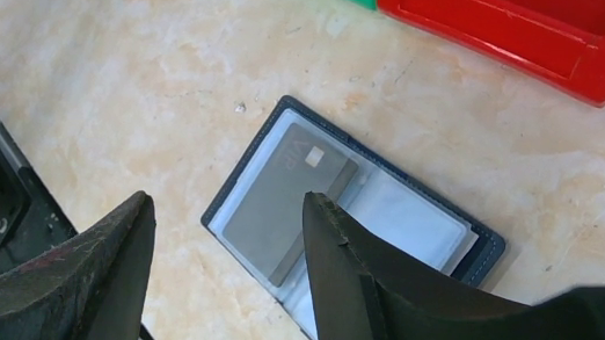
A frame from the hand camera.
What left-right shift would put the TCP in line with the grey credit card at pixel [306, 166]? -> right by 41 mm
How much approach distance remains between the fingertips and the grey credit card? -> 96 mm
